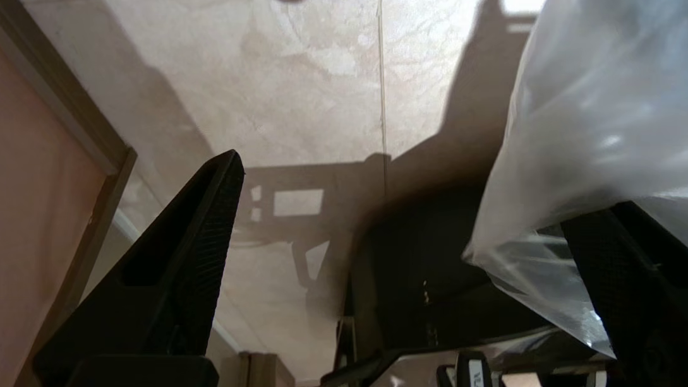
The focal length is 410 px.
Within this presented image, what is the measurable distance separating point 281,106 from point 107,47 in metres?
0.168

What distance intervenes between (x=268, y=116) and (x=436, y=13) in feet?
0.672

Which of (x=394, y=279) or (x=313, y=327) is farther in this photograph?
(x=313, y=327)

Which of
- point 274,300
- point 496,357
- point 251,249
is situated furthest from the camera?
point 274,300

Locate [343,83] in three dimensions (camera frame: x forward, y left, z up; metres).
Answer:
(0.427, 0.000, 0.116)

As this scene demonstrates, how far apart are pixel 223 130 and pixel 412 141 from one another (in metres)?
0.222

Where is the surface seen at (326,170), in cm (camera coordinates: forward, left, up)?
(52.7, 2.2, 2.9)

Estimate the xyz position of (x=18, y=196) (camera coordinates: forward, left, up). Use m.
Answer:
(0.353, 0.274, -0.002)

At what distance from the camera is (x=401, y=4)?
36.7 centimetres

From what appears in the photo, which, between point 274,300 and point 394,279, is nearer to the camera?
point 394,279

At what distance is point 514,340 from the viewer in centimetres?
32.5

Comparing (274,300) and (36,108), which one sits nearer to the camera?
(36,108)

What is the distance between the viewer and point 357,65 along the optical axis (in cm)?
41.3

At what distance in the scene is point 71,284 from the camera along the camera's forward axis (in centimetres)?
38.4

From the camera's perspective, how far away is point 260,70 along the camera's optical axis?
1.342 ft

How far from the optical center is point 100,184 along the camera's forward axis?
0.446 meters

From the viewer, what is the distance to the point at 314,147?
1.624 ft

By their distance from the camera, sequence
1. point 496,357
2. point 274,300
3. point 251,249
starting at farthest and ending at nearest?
point 274,300
point 251,249
point 496,357

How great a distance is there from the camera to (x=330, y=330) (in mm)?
903

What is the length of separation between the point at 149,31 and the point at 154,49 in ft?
0.061

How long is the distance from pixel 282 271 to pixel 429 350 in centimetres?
38.8

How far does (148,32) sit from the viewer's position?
0.372m

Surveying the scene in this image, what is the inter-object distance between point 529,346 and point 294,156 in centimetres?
32.3
